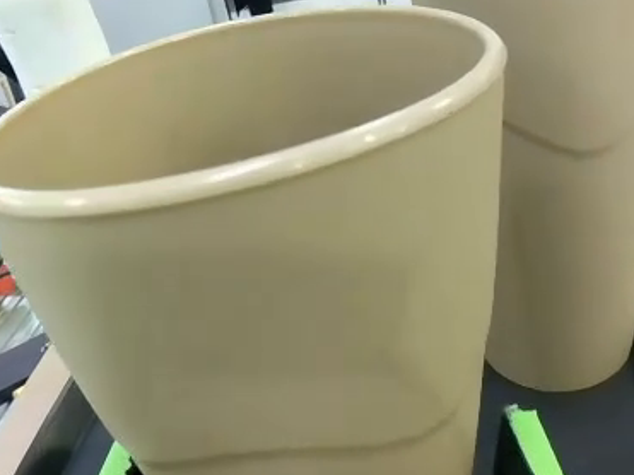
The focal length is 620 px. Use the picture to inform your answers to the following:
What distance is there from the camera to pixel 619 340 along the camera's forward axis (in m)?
0.21

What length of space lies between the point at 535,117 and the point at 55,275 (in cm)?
12.7

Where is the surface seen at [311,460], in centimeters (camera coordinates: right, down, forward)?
(-0.1, 3.5, 9.4)

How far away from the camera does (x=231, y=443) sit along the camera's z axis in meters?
0.09

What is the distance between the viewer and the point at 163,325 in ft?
0.26

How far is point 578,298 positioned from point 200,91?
0.14 meters

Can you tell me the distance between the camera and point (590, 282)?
0.19m

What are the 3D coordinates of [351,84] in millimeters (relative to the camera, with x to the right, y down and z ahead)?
(7, -31, 125)

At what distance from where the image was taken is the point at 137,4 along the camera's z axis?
3.96 m

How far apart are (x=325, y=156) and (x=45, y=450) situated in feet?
0.76

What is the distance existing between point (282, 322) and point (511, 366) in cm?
17.0

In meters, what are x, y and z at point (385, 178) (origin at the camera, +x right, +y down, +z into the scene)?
(0.008, -0.007, 0.072)

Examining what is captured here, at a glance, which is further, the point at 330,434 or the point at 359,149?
the point at 330,434

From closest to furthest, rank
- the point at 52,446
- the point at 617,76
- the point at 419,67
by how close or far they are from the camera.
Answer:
the point at 419,67 → the point at 617,76 → the point at 52,446

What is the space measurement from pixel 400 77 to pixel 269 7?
3953mm

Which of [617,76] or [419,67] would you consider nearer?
[419,67]

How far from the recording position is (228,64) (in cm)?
12.8

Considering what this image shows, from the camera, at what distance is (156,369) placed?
8.4cm

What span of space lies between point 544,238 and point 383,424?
4.32 inches

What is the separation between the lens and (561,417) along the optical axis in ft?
0.69

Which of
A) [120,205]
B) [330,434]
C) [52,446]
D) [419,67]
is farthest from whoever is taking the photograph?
[52,446]

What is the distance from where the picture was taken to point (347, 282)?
78 mm

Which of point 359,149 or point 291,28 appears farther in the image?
point 291,28
